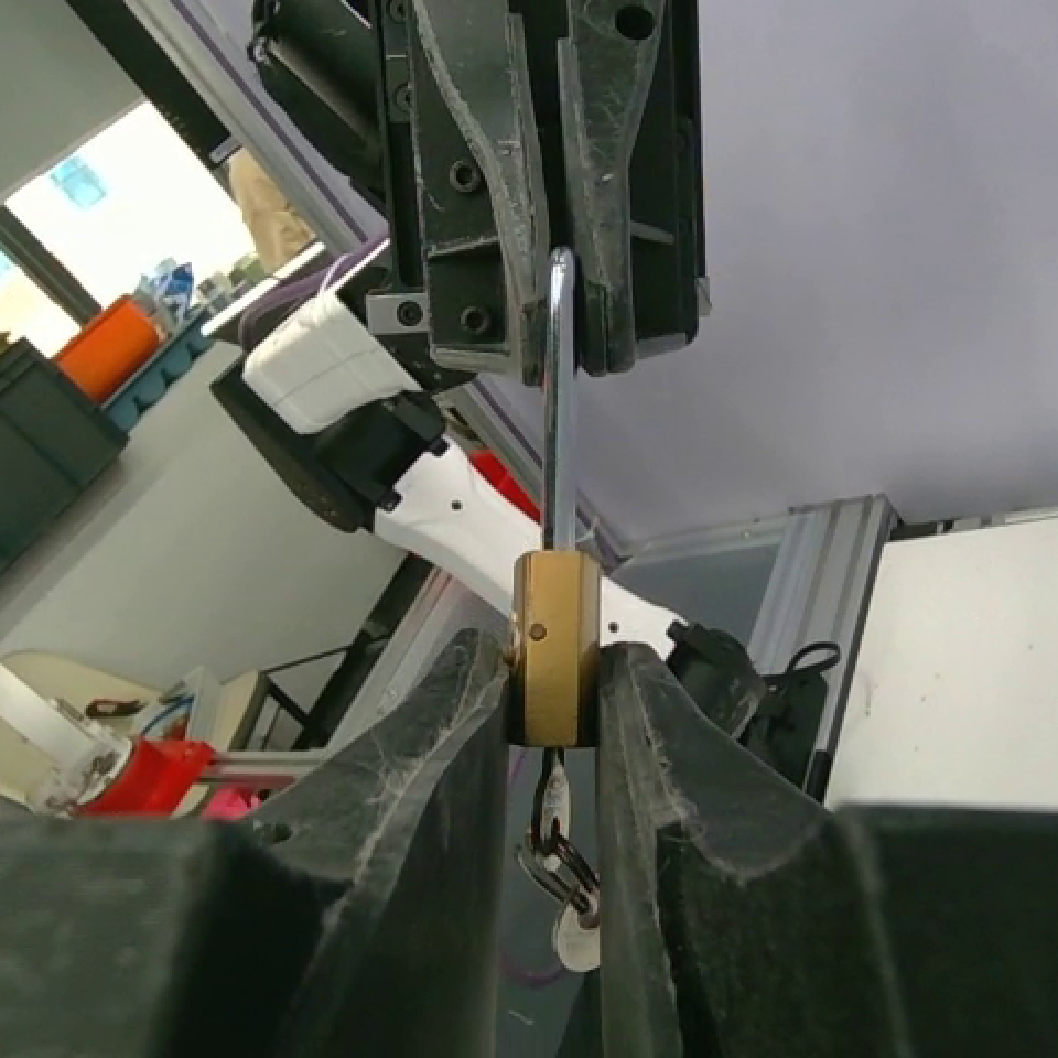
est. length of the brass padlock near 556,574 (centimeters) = 2.7
